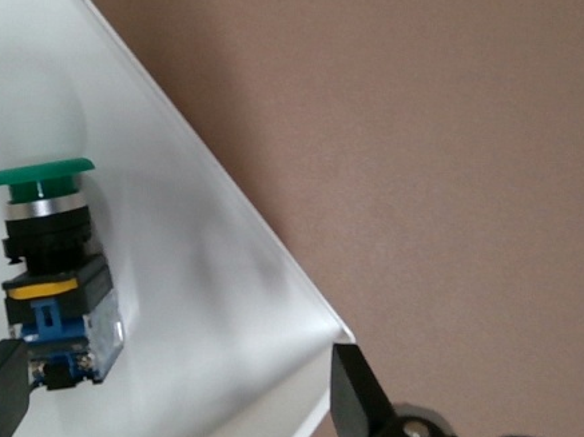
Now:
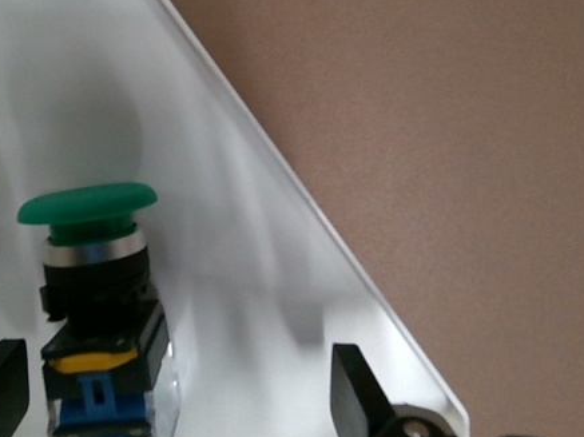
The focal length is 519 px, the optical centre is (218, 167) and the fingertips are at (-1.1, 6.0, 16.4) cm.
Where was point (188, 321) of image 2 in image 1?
[128, 272]
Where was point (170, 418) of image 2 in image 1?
[110, 345]
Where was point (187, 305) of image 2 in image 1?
[127, 258]
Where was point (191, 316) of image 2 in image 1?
[131, 267]
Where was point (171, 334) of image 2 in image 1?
[114, 282]
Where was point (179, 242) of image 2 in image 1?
[119, 206]
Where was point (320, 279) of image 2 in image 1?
[241, 243]
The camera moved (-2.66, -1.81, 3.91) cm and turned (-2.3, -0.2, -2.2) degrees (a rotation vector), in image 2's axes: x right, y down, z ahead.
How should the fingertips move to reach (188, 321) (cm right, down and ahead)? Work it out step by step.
Match in image 1: (128, 272)
Lens distortion: small
Corrected for the turn = (128, 272) rotated by (2.3, 0.2, 2.2) degrees = (127, 247)
Shift in y = 247 - 321 = -74 px
Pixels from centre = 247 - 167 = 80 px
Depth = (focal length · move down - pixels from centre · move ahead) / shift = (519 · (-1.81) - 80 · 3.91) / (-74) = (-939.39 - 312.8) / (-74) = -1252.19 / (-74) = 16.9 cm
Right of the camera = (x - centre x) · depth / focal length = (188 - 218) · 16.9 / 519 = -1.0 cm
Down from the camera = (y - centre y) · depth / focal length = (321 - 167) · 16.9 / 519 = 5.0 cm
From the fingertips = (right, down, depth) - fingertips = (-1.0, 5.0, 16.9) - (-1.1, 6.0, 16.4) = (0.1, -1.0, 0.5) cm
If I closed now, would that point be between the fingertips? maybe
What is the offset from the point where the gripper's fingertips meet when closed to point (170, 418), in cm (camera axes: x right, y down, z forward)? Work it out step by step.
Match in image 1: (110, 345)
Lens distortion: small
Corrected for the turn = (110, 345) rotated by (2.3, 0.2, 2.2) degrees = (107, 318)
Shift in y = 318 - 418 = -100 px
Pixels from centre = 318 - 167 = 151 px
Depth = (focal length · move down - pixels from centre · move ahead) / shift = (519 · (-1.81) - 151 · 3.91) / (-100) = (-939.39 - 590.41) / (-100) = -1529.8 / (-100) = 15.3 cm
Right of the camera = (x - centre x) · depth / focal length = (170 - 218) · 15.3 / 519 = -1.4 cm
Down from the camera = (y - centre y) · depth / focal length = (418 - 167) · 15.3 / 519 = 7.4 cm
From the fingertips = (right, down, depth) - fingertips = (-1.4, 7.4, 15.3) - (-1.1, 6.0, 16.4) = (-0.3, 1.4, -1.1) cm
If I closed now, would that point be between the fingertips? maybe
